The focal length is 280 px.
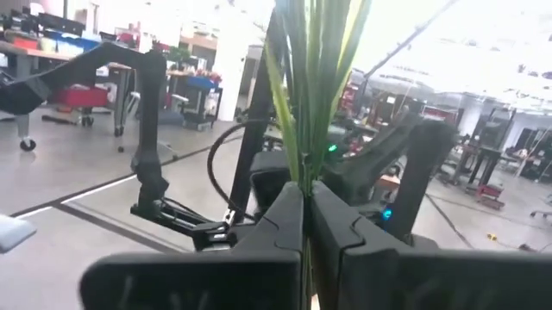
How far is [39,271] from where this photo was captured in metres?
1.431

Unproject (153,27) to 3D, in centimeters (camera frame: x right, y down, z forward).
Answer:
(-176.6, -182.9, 402.6)

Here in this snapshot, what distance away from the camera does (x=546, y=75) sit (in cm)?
394.5

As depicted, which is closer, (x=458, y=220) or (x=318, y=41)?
(x=318, y=41)

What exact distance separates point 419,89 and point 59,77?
4.483m

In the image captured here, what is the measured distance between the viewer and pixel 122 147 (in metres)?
3.378

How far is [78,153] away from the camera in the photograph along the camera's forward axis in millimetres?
2930

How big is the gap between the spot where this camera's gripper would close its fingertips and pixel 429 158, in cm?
42.8

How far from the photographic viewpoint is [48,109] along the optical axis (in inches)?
148.71

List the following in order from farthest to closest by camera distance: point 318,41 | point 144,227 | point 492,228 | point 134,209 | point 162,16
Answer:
point 162,16, point 492,228, point 144,227, point 134,209, point 318,41

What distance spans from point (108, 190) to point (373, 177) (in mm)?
2548

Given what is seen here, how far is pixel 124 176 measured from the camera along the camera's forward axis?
2689 mm

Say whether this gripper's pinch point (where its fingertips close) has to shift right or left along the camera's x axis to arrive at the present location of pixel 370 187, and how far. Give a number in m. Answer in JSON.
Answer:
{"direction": "right", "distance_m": 0.118}

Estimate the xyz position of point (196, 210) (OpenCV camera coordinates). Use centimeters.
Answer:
(-68.1, 49.6, 239.5)

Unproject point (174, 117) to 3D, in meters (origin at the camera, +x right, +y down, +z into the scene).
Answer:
(-1.683, -0.590, 4.652)

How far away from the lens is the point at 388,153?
1.337 ft

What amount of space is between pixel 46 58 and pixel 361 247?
3.651 metres

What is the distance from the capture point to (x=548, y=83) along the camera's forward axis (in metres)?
3.975

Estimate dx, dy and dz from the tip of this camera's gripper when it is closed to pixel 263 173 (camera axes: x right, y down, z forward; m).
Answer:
(-0.022, 0.001, 0.151)

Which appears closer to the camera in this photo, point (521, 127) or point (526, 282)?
point (526, 282)

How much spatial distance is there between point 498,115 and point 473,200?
134.2cm

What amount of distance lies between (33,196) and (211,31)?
141.00 inches

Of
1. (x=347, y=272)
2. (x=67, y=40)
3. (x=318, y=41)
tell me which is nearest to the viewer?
(x=347, y=272)

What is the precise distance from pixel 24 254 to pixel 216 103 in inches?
152.22

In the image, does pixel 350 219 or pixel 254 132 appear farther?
pixel 254 132

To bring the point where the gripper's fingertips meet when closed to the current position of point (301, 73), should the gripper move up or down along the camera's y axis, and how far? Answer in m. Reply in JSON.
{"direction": "up", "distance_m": 0.048}

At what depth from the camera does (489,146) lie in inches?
169.78
